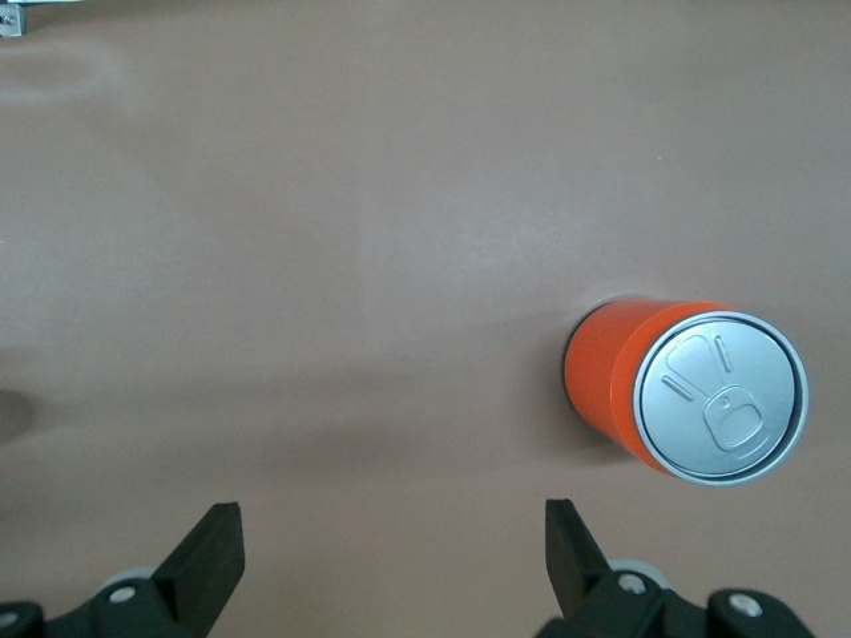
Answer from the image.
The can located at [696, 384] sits 0.475m from the camera.
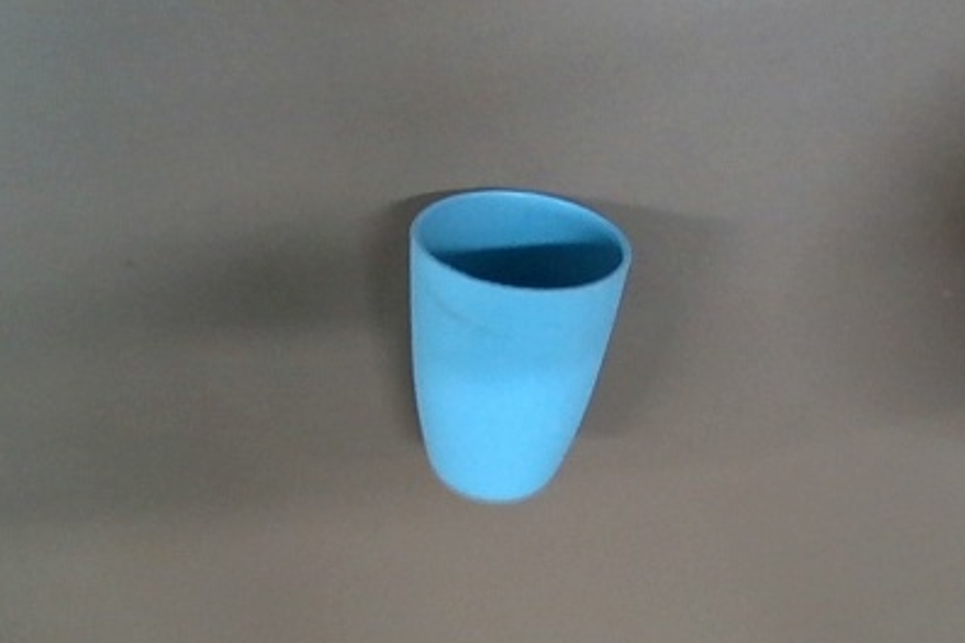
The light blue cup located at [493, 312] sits 0.314m from the camera.
